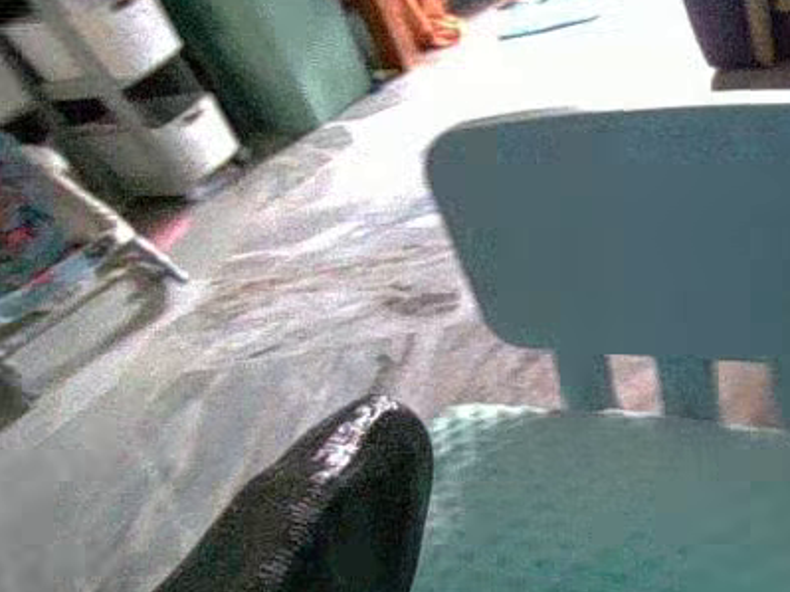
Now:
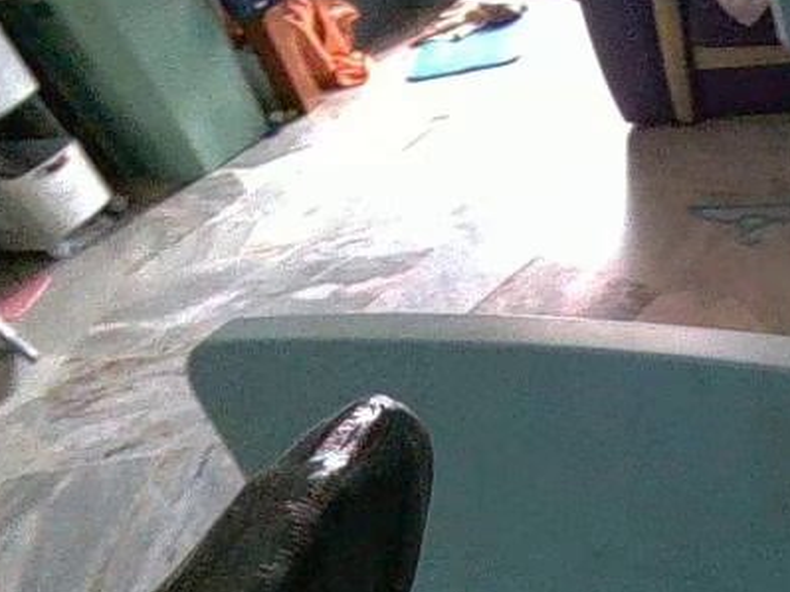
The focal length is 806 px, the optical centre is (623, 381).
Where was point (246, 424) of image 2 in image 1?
[469, 196]
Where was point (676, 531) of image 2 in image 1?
out of view
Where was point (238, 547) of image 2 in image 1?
on the gripper
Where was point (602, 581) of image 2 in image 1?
[740, 309]
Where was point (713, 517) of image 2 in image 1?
out of view
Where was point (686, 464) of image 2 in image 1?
out of view
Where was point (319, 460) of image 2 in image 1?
on the gripper
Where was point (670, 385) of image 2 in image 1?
out of view
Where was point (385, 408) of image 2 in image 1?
on the gripper
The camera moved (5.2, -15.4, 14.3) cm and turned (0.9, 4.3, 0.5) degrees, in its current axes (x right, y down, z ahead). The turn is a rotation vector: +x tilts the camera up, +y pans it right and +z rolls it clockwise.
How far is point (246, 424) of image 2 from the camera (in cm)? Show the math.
Match in image 1: (469, 196)
Lens distortion: small
Without the rotation = (469, 196) rotated by (-0.9, -4.3, -0.5) degrees = (404, 208)
Parallax in y = 208 - 424 = -216 px
Pixels from centre = 208 - 381 = -173 px
Depth = (focal length * move down - pixels from centre * move ahead) / parallax = (806 * (-15.4) - (-173) * 14.3) / (-216) = (-12412.4 - (-2473.9)) / (-216) = -9938.5 / (-216) = 46.0 cm
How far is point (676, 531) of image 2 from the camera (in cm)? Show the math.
Match in image 1: out of view, so can't triangulate
Depth ≈ 40.4 cm
